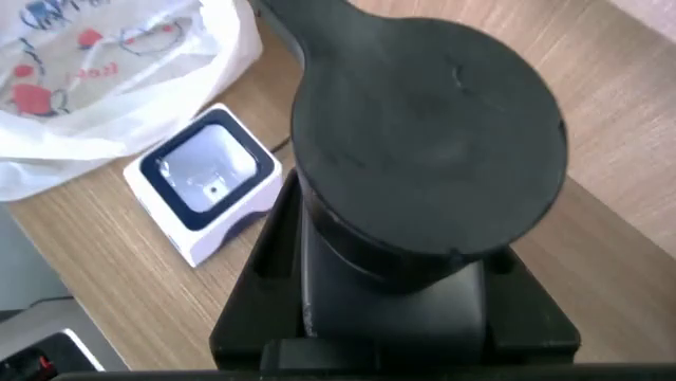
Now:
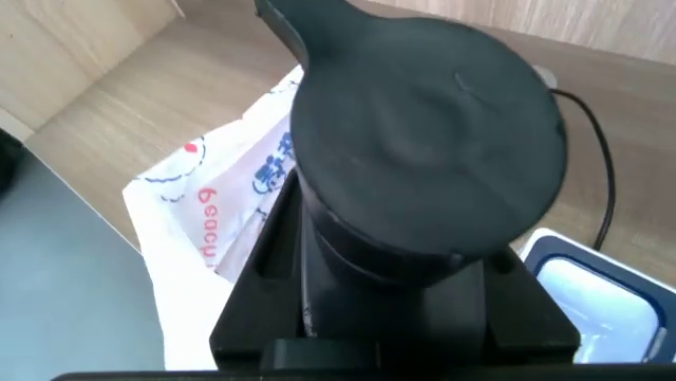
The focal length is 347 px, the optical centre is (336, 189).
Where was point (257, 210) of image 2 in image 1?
[21, 39]
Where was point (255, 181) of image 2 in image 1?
[24, 10]
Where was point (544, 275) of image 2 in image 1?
[202, 133]
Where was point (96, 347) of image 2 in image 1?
out of view
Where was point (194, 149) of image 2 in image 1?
out of view
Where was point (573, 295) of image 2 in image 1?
[213, 150]
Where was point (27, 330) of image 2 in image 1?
out of view
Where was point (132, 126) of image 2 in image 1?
out of view
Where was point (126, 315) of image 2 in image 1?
out of view
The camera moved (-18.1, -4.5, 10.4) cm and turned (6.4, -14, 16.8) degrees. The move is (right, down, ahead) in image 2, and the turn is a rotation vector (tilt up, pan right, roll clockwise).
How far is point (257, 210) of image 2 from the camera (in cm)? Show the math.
Same point in image 1: (21, 39)
Lens distortion: small
Without the rotation = (21, 39) rotated by (-6.4, 14, -16.8) degrees = (137, 170)
Disparity in x = 137 − 257 = -120 px
Pixels from centre = 137 − 336 = -199 px
Depth = (focal length × move right − pixels from centre × move ahead) ÷ disparity = (347 × (-18.1) − (-199) × 10.4) ÷ (-120) = (-6280.7 − (-2069.6)) ÷ (-120) = -4211.1 ÷ (-120) = 35.1 cm
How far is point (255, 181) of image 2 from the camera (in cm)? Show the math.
Same point in image 1: (24, 10)
Lens distortion: small
Without the rotation = (24, 10) rotated by (-6.4, 14, -16.8) degrees = (134, 147)
Disparity in x = 134 − 255 = -121 px
Pixels from centre = 134 − 336 = -202 px
Depth = (focal length × move right − pixels from centre × move ahead) ÷ disparity = (347 × (-18.1) − (-202) × 10.4) ÷ (-121) = (-6280.7 − (-2100.8)) ÷ (-121) = -4179.9 ÷ (-121) = 34.5 cm
